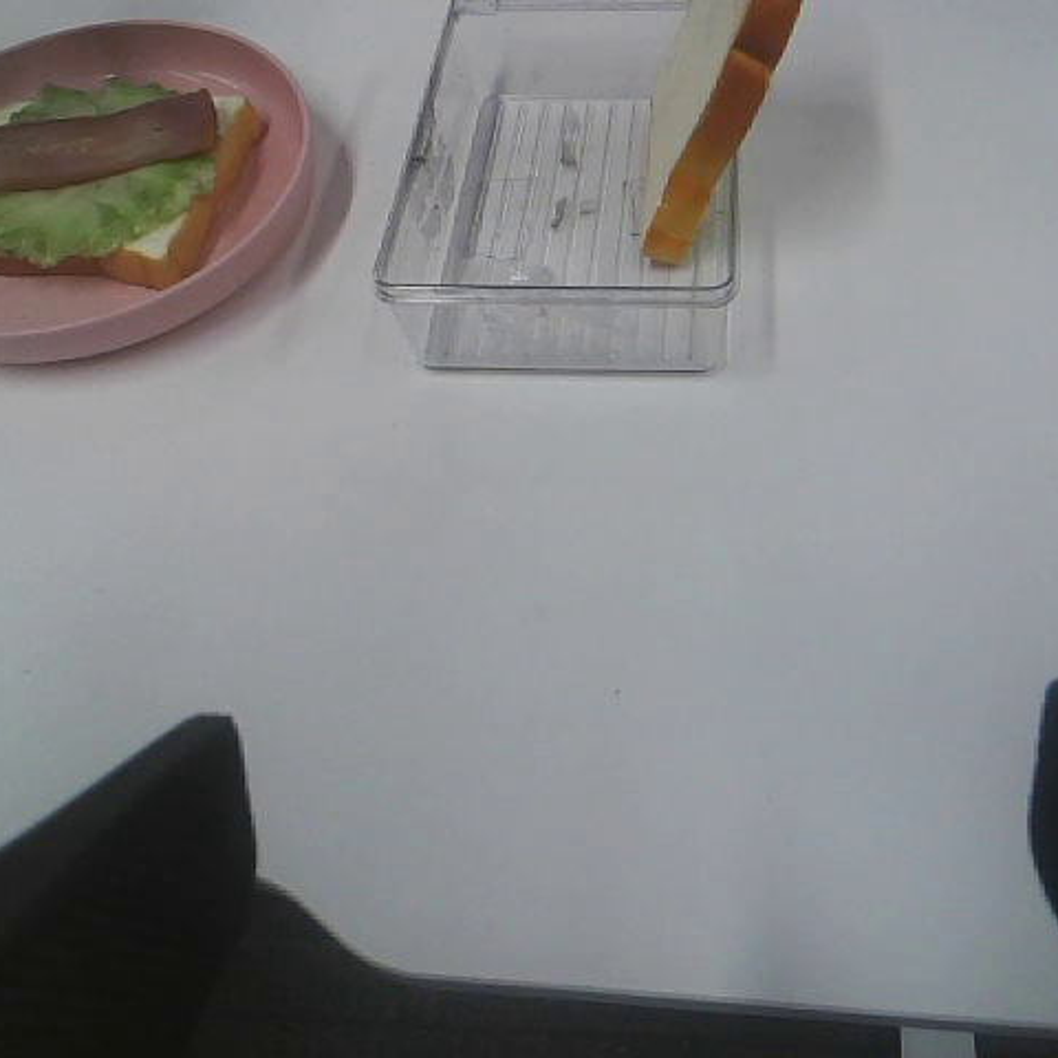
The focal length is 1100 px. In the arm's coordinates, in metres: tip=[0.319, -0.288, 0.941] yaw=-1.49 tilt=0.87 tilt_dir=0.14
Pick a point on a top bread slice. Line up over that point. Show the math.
Top bread slice: pixel (732, 42)
Going straight down, the gripper lands at: (652, 969)
Gap right in the image ~ 0.032 m
Gap up in the image ~ 0.282 m
Image right, in the arm's axes = (cos(yaw), sin(yaw)) = (cos(-1.49), sin(-1.49)) = (0.081, -0.997)
Image up, in the arm's axes = (-sin(yaw), cos(yaw)) = (0.997, 0.081)
Move = gap right * image right + gap up * image up = 0.032 * (0.081, -0.997) + 0.282 * (0.997, 0.081) = (0.284, -0.009) m
Target = tip + move = (0.319, -0.288) + (0.284, -0.009) = (0.603, -0.297) m
Length of the move = sqrt(0.284**2 + (-0.009)**2) = 0.284 m
Lined up before moving (within 0.02 m)? 0.284 >= 0.02, so no
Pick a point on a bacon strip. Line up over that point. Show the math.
Bacon strip: pixel (65, 153)
Going straight down, the gripper lands at: (652, 969)
Gap right in the image ~ -0.237 m
Gap up in the image ~ 0.311 m
Image right, in the arm's axes = (cos(yaw), sin(yaw)) = (cos(-1.49), sin(-1.49)) = (0.081, -0.997)
Image up, in the arm's axes = (-sin(yaw), cos(yaw)) = (0.997, 0.081)
Move = gap right * image right + gap up * image up = -0.237 * (0.081, -0.997) + 0.311 * (0.997, 0.081) = (0.291, 0.261) m
Target = tip + move = (0.319, -0.288) + (0.291, 0.261) = (0.610, -0.027) m
Length of the move = sqrt(0.291**2 + 0.261**2) = 0.391 m
Lined up before moving (within 0.02 m)? 0.391 >= 0.02, so no
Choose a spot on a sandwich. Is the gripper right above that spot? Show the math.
Sandwich: pixel (104, 181)
Going straight down, the gripper lands at: (652, 969)
Gap right in the image ~ -0.220 m
Gap up in the image ~ 0.299 m
Image right, in the arm's axes = (cos(yaw), sin(yaw)) = (cos(-1.49), sin(-1.49)) = (0.081, -0.997)
Image up, in the arm's axes = (-sin(yaw), cos(yaw)) = (0.997, 0.081)
Move = gap right * image right + gap up * image up = -0.220 * (0.081, -0.997) + 0.299 * (0.997, 0.081) = (0.280, 0.244) m
Target = tip + move = (0.319, -0.288) + (0.280, 0.244) = (0.599, -0.044) m
Length of the move = sqrt(0.280**2 + 0.244**2) = 0.371 m
Lined up (within 0.02 m)? 0.371 >= 0.02, so no
